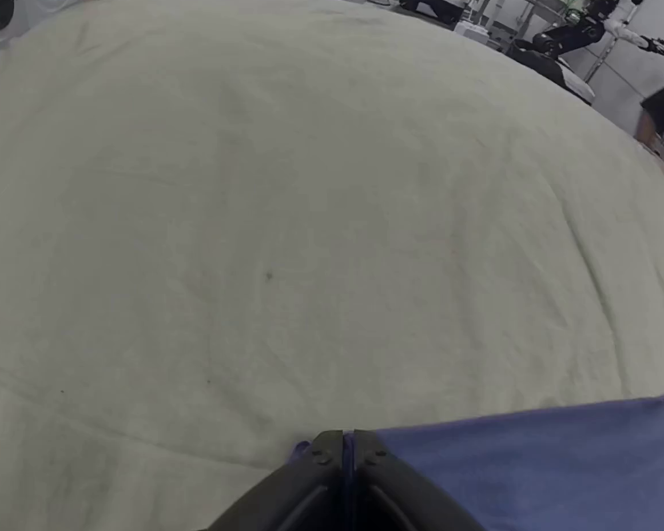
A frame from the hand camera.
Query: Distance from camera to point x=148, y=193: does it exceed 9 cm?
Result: Yep
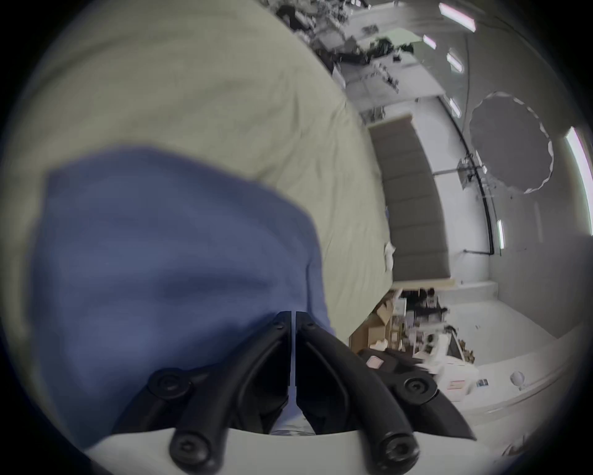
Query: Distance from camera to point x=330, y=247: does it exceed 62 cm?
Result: Nope
